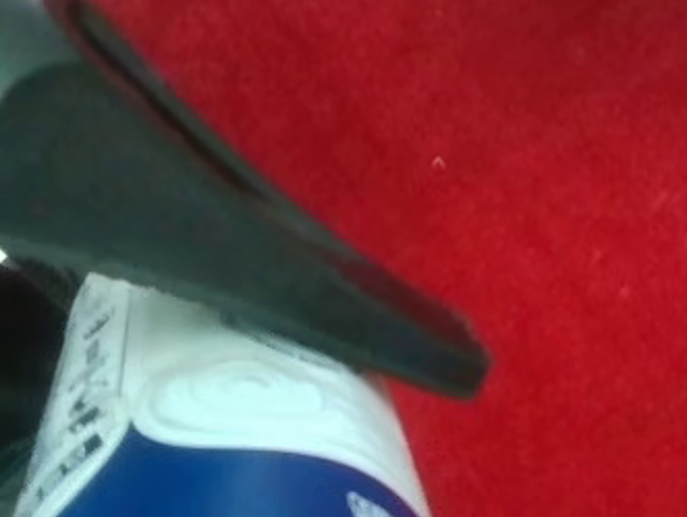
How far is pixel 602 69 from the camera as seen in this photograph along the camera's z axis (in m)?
0.516

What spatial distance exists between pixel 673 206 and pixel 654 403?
7.6cm

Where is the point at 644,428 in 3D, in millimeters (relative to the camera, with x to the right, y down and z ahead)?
(112, 63, 465)

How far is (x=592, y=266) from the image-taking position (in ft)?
1.624

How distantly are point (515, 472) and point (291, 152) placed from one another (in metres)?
0.198

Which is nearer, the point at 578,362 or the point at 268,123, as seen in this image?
the point at 578,362

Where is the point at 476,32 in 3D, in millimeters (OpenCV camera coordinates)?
(58, -98, 561)

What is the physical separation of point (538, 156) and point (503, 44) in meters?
0.057

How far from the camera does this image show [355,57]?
59.9cm

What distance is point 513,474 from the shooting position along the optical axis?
49.3 cm

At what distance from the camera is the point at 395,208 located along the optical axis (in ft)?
1.843

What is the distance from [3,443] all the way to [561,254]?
28.8cm

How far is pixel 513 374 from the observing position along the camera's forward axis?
50.4 centimetres

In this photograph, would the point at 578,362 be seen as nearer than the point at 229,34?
Yes

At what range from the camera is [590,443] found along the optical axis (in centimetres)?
47.7

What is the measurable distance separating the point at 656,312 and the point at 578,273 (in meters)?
0.039

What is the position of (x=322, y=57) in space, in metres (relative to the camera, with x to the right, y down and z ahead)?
(-0.009, -0.094, 0.612)

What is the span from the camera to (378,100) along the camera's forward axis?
0.584 meters

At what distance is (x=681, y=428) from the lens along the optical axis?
45.6 cm

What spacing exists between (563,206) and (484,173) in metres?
0.043

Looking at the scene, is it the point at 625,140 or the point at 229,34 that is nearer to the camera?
the point at 625,140
